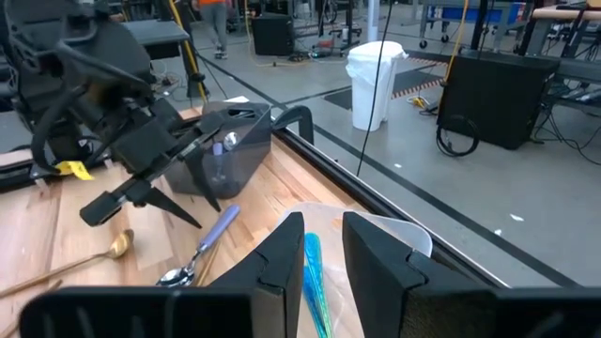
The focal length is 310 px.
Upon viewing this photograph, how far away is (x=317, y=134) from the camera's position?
2.370 m

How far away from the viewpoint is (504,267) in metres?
1.276

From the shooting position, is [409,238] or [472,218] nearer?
[409,238]

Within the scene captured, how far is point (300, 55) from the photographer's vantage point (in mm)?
4270

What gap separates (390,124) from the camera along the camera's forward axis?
8.181 feet

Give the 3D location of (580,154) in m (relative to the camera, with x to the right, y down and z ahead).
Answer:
(1.812, -0.102, 1.946)

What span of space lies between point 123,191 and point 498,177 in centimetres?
200.4

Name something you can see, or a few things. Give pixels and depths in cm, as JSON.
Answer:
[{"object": "teal-handled iridescent spoon", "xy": [315, 272], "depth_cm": 29.8}]

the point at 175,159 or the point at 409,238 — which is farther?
the point at 175,159

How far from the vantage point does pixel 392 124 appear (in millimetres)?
2491

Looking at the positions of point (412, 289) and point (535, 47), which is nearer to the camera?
point (412, 289)

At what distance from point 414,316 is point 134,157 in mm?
301

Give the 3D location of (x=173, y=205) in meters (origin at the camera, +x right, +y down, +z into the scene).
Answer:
(-0.145, 0.040, 0.347)

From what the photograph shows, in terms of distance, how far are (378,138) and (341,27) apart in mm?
3253

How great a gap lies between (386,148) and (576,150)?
1.221 metres

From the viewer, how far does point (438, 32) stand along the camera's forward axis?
460.2cm

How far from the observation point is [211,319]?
0.117ft

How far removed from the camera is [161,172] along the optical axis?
339 mm
